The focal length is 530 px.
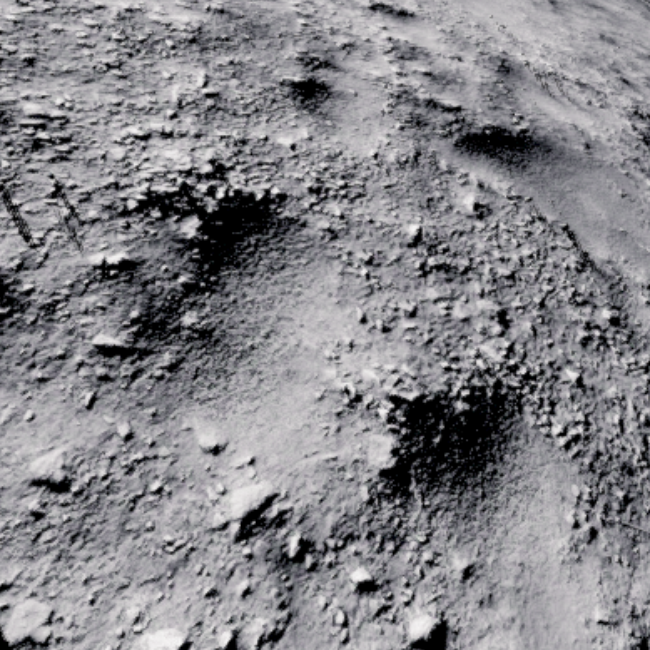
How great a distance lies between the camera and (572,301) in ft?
9.00

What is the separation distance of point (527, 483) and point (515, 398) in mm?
337

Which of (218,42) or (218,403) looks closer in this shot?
(218,403)

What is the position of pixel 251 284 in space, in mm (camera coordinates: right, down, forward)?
(-262, -145, 1831)

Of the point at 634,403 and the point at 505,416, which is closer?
the point at 505,416

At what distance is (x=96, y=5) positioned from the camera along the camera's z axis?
250 centimetres

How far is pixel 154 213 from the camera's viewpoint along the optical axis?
1.82m

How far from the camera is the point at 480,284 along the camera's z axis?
2471 millimetres

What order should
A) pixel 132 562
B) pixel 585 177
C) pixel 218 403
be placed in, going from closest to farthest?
pixel 132 562, pixel 218 403, pixel 585 177

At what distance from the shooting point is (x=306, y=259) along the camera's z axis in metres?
2.04

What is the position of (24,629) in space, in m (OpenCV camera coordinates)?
(-0.59, 0.59, 1.04)

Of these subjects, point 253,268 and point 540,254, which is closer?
point 253,268

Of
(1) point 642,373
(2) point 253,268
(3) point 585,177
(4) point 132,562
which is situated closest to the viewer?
(4) point 132,562

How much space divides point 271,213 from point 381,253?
19.8 inches

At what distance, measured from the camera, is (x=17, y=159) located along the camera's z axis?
169 cm

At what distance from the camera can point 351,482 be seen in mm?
1583

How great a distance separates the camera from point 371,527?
1.53 meters

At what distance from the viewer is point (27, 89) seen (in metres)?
1.91

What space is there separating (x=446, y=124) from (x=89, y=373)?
281cm

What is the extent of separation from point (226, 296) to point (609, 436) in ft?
5.18

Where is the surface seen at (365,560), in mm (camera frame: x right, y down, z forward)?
(93, 602, 1471)

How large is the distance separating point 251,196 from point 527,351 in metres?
1.30

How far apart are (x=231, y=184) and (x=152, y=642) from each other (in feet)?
5.14
